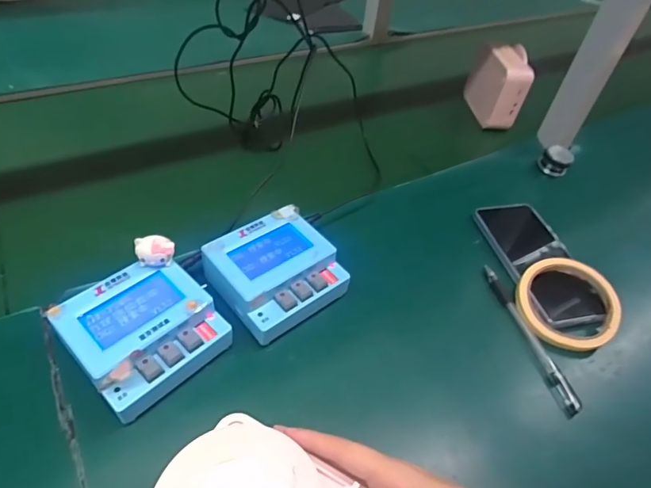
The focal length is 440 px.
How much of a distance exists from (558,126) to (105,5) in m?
0.899

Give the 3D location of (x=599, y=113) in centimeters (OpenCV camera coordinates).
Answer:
(72.5, -34.6, 117.6)

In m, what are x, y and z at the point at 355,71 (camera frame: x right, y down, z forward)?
(0.063, -0.367, 0.938)

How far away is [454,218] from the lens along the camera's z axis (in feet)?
1.728

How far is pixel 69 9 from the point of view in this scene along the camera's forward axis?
0.886 meters

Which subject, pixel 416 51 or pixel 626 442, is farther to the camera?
pixel 416 51

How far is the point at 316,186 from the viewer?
583 millimetres

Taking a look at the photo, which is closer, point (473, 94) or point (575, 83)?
point (575, 83)

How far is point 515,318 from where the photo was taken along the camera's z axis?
43.1 centimetres

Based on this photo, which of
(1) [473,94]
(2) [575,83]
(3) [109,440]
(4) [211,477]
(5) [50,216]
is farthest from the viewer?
(1) [473,94]

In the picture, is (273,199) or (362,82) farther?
(362,82)

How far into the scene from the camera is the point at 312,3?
1.037 m

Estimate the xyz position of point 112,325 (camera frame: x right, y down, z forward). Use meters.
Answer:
(-0.162, 0.063, 0.335)

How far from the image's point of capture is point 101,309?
344 mm

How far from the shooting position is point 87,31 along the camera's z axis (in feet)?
2.832

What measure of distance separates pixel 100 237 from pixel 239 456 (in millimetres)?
346

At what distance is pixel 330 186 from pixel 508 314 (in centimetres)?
26.8

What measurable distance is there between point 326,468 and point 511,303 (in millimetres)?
258

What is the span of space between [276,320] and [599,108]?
3.897ft

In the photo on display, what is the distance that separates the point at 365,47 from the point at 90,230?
2.192 ft

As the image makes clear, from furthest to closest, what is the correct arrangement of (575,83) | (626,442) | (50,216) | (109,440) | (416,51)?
1. (416,51)
2. (575,83)
3. (50,216)
4. (626,442)
5. (109,440)

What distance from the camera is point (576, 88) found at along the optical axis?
59.3 cm

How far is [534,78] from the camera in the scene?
0.662m
